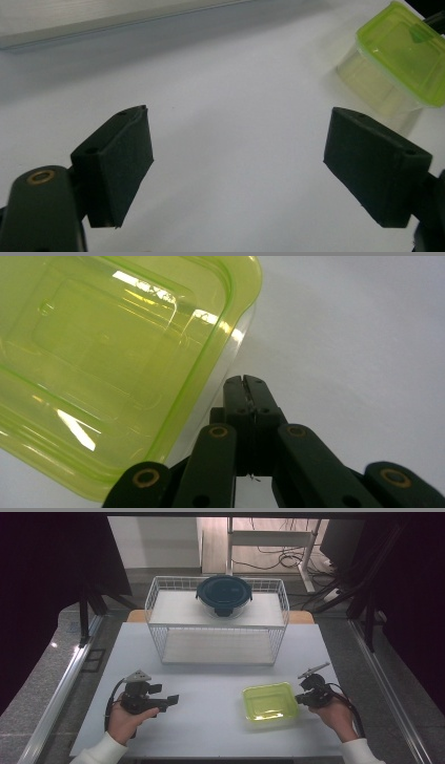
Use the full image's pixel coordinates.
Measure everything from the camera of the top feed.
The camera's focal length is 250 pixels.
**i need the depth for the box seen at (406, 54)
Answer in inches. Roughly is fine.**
about 11 inches

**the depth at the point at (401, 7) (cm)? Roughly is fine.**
about 31 centimeters

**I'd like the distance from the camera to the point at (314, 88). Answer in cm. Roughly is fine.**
about 27 centimeters

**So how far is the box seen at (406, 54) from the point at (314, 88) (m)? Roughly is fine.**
about 0.11 meters

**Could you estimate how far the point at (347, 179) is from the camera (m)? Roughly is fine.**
about 0.10 meters

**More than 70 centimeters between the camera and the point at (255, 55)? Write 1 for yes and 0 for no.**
0

